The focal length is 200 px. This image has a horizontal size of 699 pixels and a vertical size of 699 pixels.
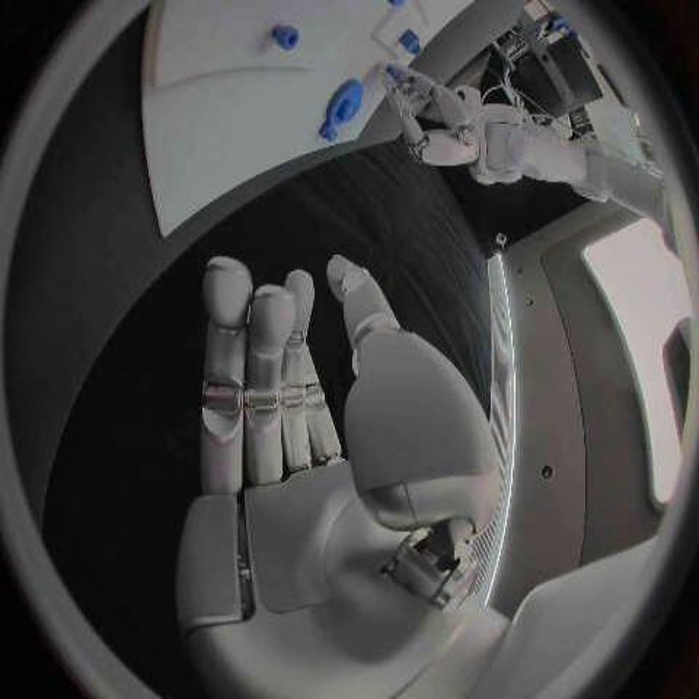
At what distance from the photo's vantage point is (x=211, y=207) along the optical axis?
0.177 m

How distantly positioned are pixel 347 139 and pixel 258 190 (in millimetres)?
210

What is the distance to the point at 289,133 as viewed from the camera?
0.170 metres

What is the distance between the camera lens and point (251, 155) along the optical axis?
15.2cm

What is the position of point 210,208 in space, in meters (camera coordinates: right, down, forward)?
(-0.159, -0.133, 0.177)

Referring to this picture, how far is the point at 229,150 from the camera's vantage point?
123 mm

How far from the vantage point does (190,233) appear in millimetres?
167

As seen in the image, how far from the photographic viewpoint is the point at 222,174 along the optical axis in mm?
138

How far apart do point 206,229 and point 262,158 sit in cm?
9.8

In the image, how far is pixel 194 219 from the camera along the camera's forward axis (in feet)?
0.531

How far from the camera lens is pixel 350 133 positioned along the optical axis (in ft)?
0.947

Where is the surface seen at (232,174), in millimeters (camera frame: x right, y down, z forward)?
(-115, -144, 151)

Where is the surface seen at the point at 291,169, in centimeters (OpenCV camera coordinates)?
(-8.8, -24.2, 26.9)

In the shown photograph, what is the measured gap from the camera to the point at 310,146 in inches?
9.04
